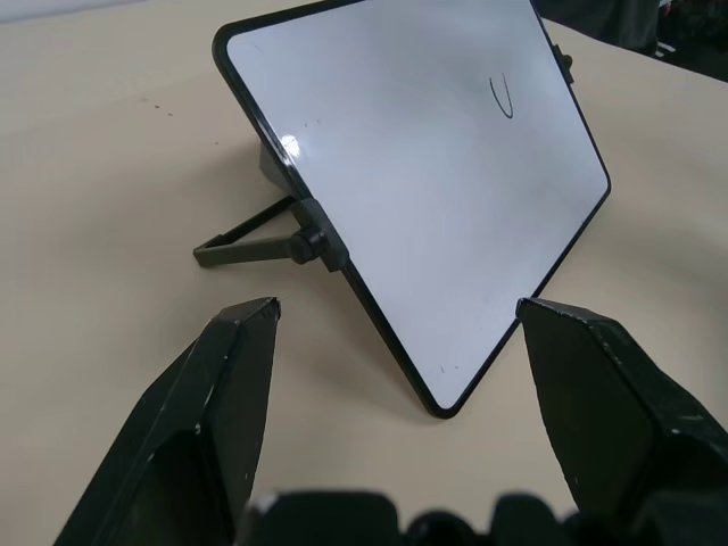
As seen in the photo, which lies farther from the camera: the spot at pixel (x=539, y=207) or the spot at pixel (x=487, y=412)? spot at pixel (x=539, y=207)
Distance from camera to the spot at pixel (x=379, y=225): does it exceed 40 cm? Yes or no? no
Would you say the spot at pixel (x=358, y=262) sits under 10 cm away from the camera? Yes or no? no
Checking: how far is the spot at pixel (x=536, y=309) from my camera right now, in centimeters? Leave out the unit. 10.0
